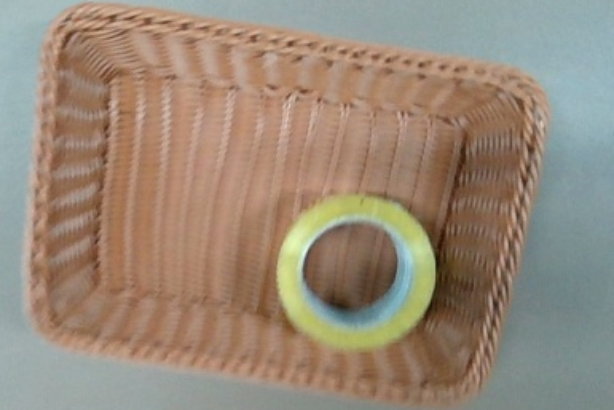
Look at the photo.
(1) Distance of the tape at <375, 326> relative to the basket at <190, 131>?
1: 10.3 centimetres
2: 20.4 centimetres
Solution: 2
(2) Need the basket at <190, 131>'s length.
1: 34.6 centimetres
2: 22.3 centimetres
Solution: 1
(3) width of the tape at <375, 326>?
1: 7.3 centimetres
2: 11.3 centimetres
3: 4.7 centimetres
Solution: 2
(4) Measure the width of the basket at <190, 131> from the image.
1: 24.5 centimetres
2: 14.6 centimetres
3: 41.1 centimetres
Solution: 1
